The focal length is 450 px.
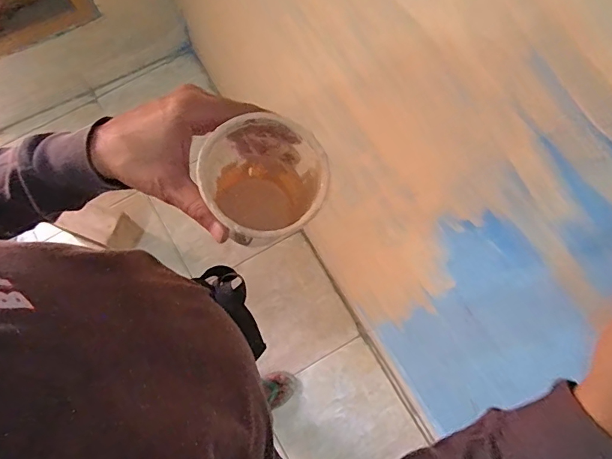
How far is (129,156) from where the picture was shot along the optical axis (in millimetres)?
316

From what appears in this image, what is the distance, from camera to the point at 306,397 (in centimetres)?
142.4

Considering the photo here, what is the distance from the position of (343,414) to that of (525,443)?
118.5 centimetres

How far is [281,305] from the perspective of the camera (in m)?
1.45

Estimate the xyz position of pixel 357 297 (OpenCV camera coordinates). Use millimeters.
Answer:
(155, 209, 1404)

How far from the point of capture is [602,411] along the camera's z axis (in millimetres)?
295

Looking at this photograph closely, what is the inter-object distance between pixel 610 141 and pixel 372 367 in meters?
1.16

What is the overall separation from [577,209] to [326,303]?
1040mm

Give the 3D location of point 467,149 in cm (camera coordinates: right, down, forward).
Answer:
(18.8, -9.4, 55.4)

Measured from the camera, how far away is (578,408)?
0.31m

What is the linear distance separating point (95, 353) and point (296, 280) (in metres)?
1.20

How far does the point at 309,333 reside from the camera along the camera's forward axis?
1437 millimetres

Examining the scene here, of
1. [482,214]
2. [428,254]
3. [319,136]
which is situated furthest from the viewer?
[319,136]

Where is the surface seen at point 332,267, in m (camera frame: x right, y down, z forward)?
(0.077, 0.118, 1.411)

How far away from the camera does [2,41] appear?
1.23 meters

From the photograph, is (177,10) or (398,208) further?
(177,10)

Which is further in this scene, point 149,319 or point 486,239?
point 486,239

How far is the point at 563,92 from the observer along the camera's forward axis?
39.7 centimetres

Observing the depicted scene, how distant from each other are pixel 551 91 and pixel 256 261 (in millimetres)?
1147

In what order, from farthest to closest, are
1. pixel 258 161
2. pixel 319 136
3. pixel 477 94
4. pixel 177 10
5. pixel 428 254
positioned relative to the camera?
pixel 177 10
pixel 319 136
pixel 428 254
pixel 477 94
pixel 258 161

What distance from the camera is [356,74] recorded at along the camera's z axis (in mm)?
705

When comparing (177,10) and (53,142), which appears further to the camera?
(177,10)

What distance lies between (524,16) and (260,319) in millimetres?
1193
